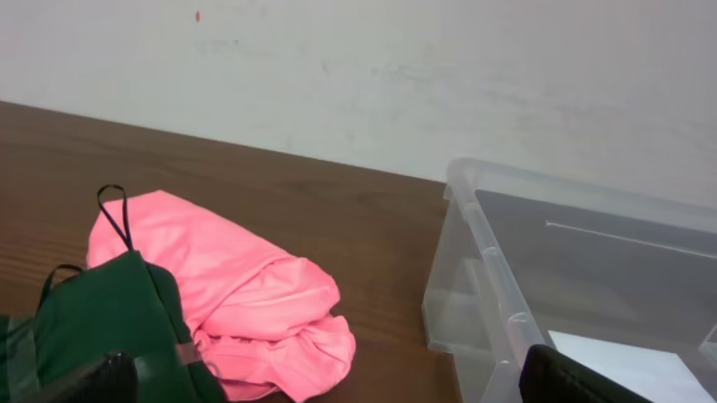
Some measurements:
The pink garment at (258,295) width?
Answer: 8.8 centimetres
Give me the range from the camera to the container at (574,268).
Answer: 36.8 centimetres
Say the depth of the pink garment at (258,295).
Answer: 27.4 centimetres
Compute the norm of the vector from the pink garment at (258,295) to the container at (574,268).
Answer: 29.0 centimetres
